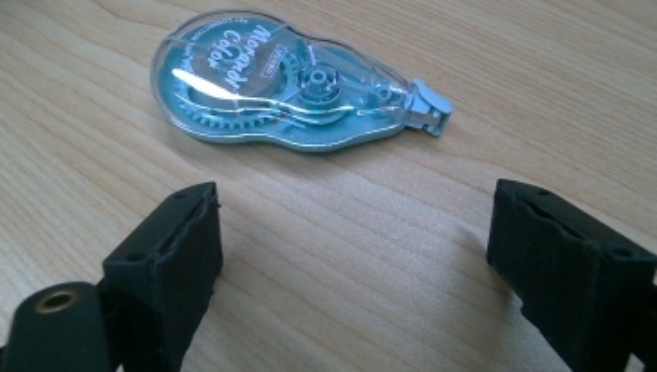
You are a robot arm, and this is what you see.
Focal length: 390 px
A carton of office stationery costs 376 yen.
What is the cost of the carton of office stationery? 376 yen
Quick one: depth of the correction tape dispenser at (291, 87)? Approx. 11.7 cm.
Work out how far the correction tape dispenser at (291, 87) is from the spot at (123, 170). Approx. 5.7 cm.
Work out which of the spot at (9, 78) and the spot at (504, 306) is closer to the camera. The spot at (504, 306).
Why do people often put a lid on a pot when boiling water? A lid keeps the heat in, so the water boils faster.
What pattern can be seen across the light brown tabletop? Wood grain lines
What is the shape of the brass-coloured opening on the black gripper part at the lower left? Round
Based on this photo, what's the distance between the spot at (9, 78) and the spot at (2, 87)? Approx. 0.4 cm.
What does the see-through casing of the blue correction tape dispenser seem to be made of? Clear plastic
